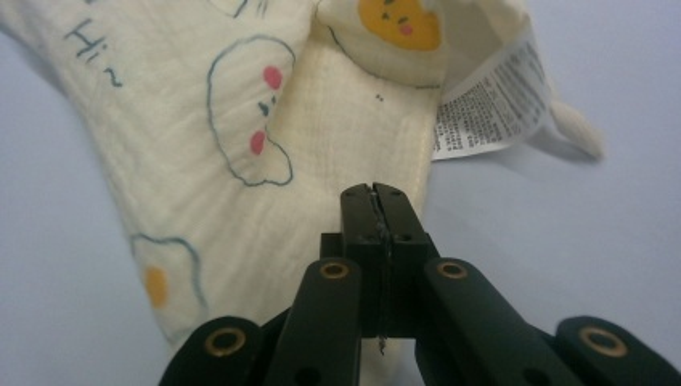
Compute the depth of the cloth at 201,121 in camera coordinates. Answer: 149mm
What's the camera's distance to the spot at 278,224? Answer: 128mm
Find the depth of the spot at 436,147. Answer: 137mm
